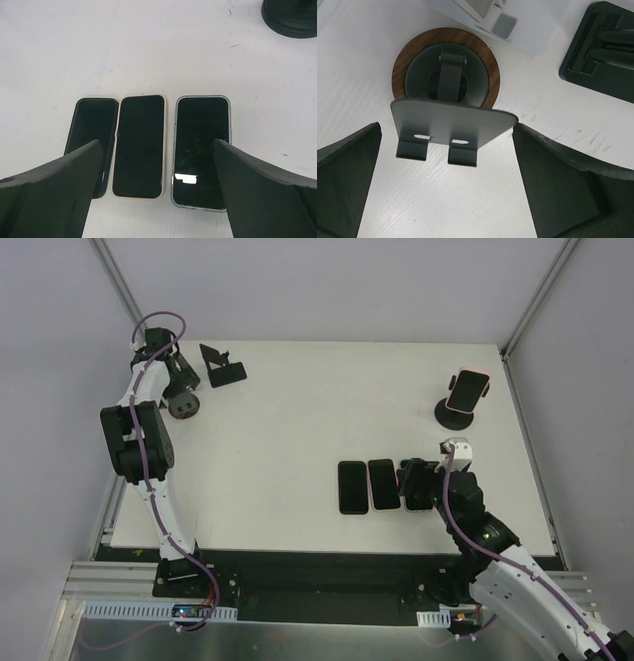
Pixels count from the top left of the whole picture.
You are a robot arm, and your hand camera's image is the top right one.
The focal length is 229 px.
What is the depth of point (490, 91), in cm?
20.2
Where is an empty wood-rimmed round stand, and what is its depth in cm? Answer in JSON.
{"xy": [445, 83], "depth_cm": 17.4}
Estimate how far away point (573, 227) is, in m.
0.078
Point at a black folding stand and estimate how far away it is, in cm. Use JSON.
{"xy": [605, 46], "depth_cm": 17.4}
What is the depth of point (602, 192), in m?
0.063
